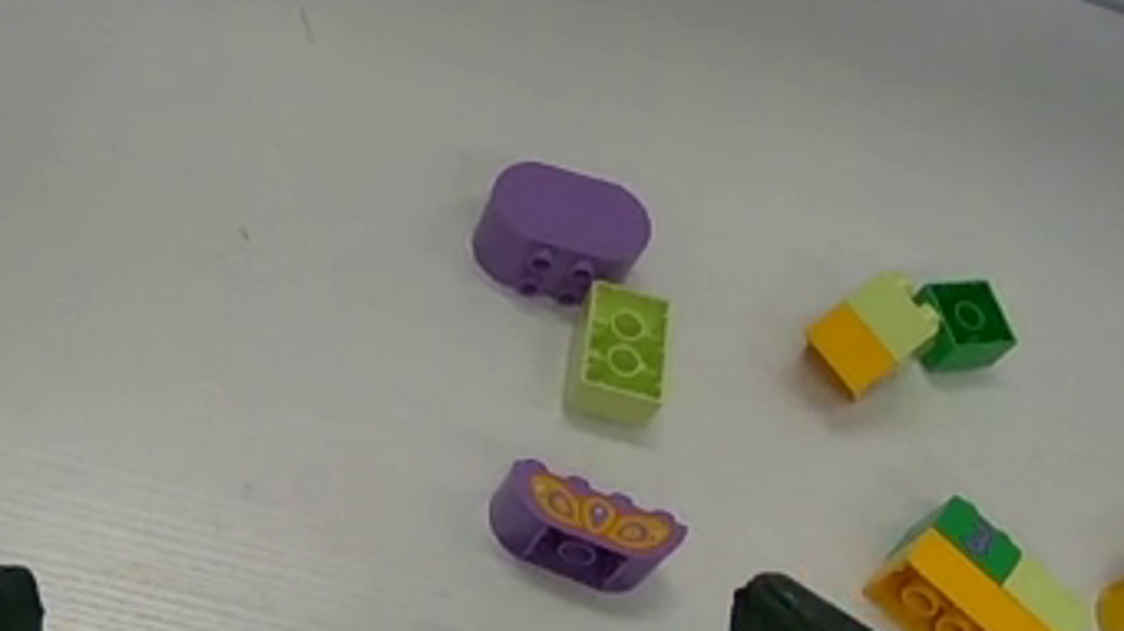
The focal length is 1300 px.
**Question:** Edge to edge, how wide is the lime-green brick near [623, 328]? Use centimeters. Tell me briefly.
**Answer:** About 3.7 cm.

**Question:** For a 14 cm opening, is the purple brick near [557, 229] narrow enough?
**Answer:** yes

